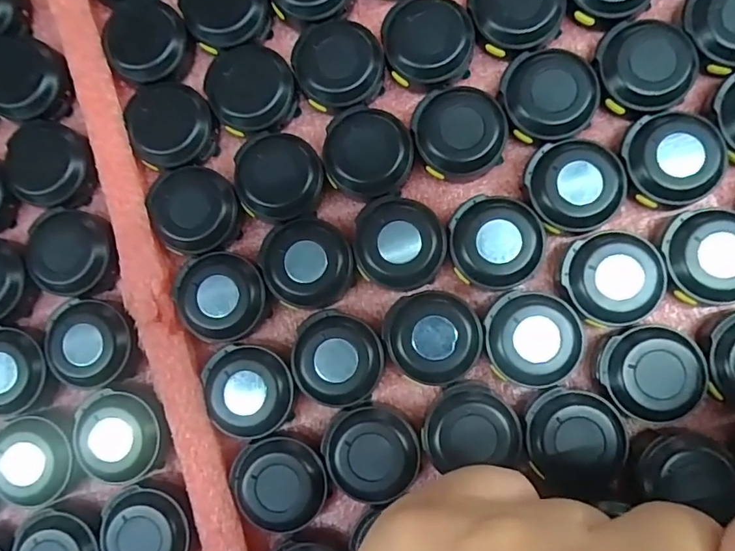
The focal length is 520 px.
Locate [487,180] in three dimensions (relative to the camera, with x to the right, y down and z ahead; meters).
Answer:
(0.040, -0.032, 0.175)

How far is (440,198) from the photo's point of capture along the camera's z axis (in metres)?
0.176

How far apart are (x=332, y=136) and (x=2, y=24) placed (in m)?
0.121

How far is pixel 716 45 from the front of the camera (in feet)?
0.533

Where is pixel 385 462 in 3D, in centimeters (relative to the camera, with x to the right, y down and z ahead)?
(0.6, 5.8, 16.0)

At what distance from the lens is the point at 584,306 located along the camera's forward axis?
16.1 centimetres

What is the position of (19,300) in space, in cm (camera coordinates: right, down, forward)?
(-11.8, 0.8, 17.5)

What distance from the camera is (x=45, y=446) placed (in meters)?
0.169

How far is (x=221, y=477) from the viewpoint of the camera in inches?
6.40

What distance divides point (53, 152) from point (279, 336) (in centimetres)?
9.8

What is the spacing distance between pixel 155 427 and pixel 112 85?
0.379ft

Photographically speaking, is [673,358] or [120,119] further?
[120,119]

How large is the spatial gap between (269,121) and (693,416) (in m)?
0.167

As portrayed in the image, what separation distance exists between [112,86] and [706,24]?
19.3cm

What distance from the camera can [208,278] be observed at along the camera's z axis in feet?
0.551

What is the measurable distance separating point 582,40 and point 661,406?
0.121m

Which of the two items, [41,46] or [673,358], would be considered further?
[41,46]

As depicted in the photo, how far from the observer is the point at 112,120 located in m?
0.174

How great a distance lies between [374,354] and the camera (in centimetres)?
16.4

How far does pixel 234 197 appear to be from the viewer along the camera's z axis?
17.2cm
